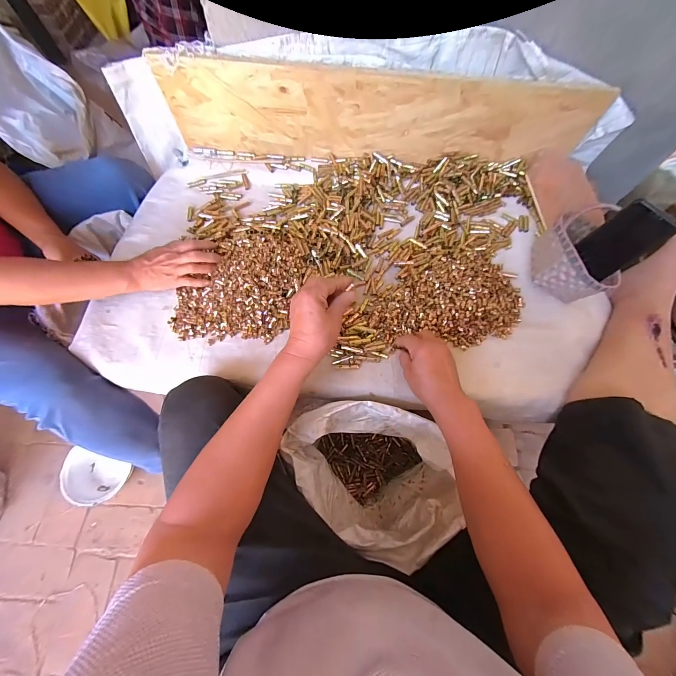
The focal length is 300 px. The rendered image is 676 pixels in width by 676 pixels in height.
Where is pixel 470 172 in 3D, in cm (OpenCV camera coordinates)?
(31.0, -38.7, 69.0)

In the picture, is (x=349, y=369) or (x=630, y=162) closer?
(x=349, y=369)

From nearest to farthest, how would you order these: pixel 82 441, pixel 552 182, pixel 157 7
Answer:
pixel 82 441, pixel 552 182, pixel 157 7

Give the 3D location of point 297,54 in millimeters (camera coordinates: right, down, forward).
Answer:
(-77, -541, 564)

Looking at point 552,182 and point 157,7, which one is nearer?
point 552,182

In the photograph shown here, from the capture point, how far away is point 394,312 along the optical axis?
553 mm

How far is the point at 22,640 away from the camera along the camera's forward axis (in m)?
0.680

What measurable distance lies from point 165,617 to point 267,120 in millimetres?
821

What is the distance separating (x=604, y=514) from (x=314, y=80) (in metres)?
0.840

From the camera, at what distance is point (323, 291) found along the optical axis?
0.398 metres

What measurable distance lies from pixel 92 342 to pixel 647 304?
99.5 cm

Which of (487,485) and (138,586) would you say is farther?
(487,485)

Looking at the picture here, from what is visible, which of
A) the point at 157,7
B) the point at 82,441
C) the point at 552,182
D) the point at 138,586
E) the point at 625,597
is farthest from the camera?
the point at 157,7

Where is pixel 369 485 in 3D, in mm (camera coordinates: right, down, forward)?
(79, 374, 749)

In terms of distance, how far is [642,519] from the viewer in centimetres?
35.0

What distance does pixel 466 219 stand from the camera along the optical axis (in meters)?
0.668

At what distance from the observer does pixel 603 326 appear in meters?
0.548

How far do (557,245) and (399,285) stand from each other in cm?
28.2

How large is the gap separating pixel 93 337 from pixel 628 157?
118.9 centimetres

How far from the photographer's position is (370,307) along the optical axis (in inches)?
22.26

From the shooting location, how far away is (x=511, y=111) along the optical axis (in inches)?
23.80

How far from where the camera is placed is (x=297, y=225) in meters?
0.631

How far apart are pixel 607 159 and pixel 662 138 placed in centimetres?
8.9
